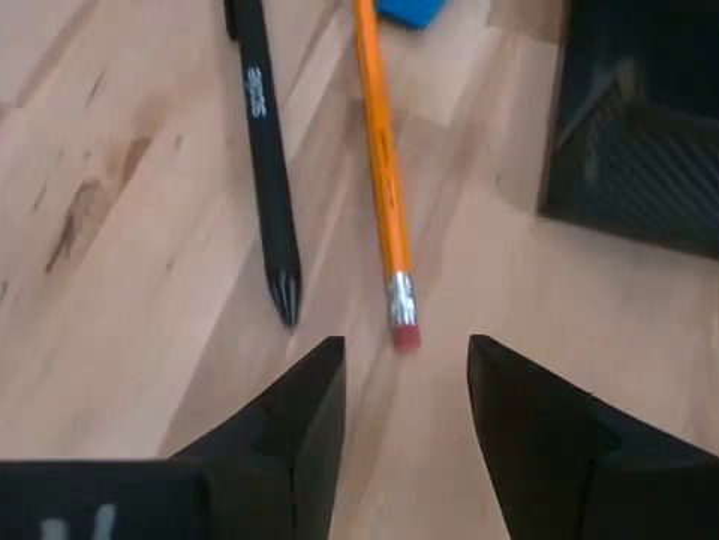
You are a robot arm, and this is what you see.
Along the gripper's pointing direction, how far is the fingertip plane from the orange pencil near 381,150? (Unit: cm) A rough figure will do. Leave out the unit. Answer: 6
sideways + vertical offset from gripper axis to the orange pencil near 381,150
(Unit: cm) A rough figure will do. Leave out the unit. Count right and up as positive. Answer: -1, 4
